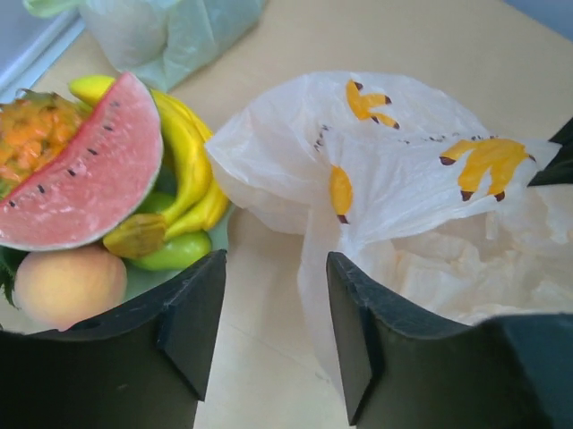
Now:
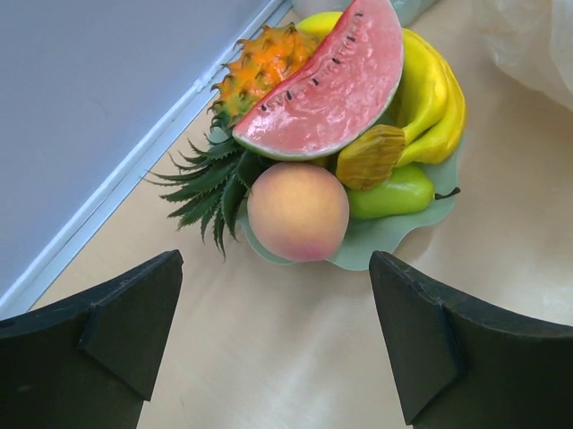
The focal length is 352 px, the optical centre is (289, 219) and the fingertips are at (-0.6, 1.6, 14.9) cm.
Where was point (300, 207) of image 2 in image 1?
[62, 296]
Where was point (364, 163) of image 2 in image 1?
[129, 245]
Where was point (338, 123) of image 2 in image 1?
[99, 213]
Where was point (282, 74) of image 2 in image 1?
[39, 158]
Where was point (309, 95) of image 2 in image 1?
[64, 187]
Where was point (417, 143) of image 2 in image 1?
[182, 220]
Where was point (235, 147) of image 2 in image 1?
out of view
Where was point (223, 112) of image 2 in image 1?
out of view
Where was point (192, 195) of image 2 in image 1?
out of view
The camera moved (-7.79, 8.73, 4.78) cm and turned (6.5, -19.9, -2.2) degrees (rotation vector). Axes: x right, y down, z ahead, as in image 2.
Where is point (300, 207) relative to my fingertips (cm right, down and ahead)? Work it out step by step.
In image 1: (62, 296)
Lens distortion: small
With the camera's turn undone = (62, 296) rotated by (-6.5, 19.9, 2.2) degrees = (202, 319)
Parallax in y = 319 − 207 = 112 px
Pixels from centre = 319 − 219 = 100 px
Depth = (focal length × move down − pixels from centre × move ahead) / parallax = (352 × 8.73 − 100 × 4.78) / 112 = (3072.96 − 478) / 112 = 2594.96 / 112 = 23.2 cm
Right of the camera = (x − centre x) × depth / focal length = (300 − 289) × 23.2 / 352 = 0.7 cm
Down from the camera = (y − centre y) × depth / focal length = (207 − 219) × 23.2 / 352 = -0.8 cm
From the fingertips = (right, down, depth) − fingertips = (0.7, -0.8, 23.2) − (-0.6, 1.6, 14.9) = (1.3, -2.4, 8.3) cm
If I closed now, would that point be between the fingertips? no
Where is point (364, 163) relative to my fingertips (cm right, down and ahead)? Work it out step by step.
In image 1: (129, 245)
Lens distortion: small
With the camera's turn undone = (129, 245) rotated by (-6.5, 19.9, 2.2) degrees = (258, 278)
Parallax in y = 278 − 163 = 115 px
Pixels from centre = 278 − 219 = 59 px
Depth = (focal length × move down − pixels from centre × move ahead) / parallax = (352 × 8.73 − 59 × 4.78) / 115 = (3072.96 − 282.02) / 115 = 2790.94 / 115 = 24.3 cm
Right of the camera = (x − centre x) × depth / focal length = (364 − 289) × 24.3 / 352 = 5.2 cm
Down from the camera = (y − centre y) × depth / focal length = (163 − 219) × 24.3 / 352 = -3.9 cm
From the fingertips = (right, down, depth) − fingertips = (5.2, -3.9, 24.3) − (-0.6, 1.6, 14.9) = (5.8, -5.5, 9.4) cm
If I closed now, would that point be between the fingertips? no
